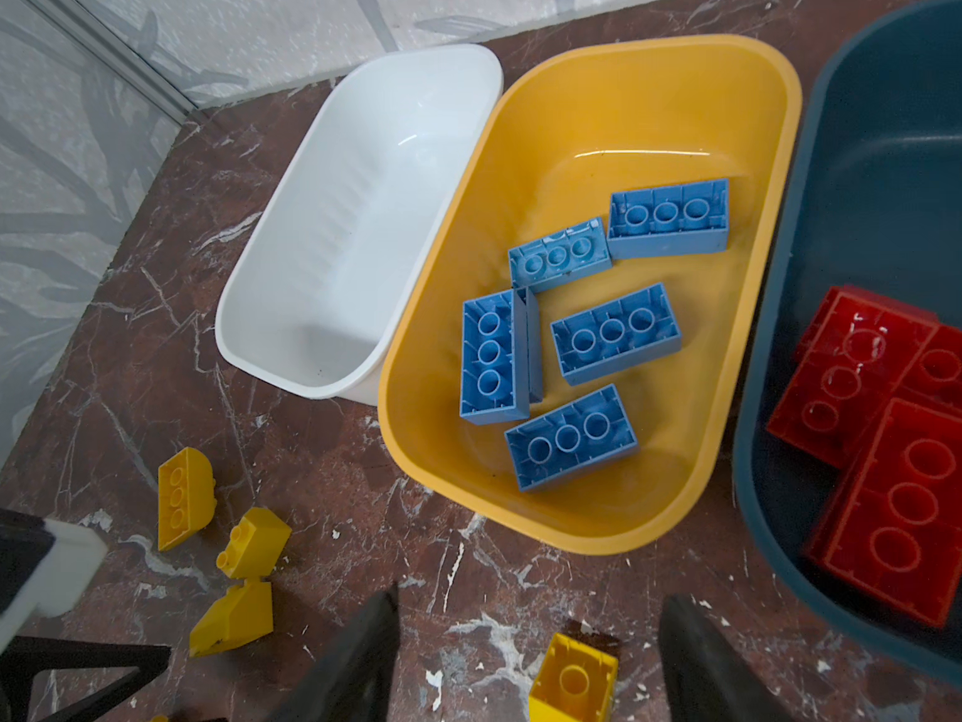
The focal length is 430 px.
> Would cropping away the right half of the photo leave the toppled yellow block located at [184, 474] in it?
Yes
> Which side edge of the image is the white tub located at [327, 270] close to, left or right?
Left
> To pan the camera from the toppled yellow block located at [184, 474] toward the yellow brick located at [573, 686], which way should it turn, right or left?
Right
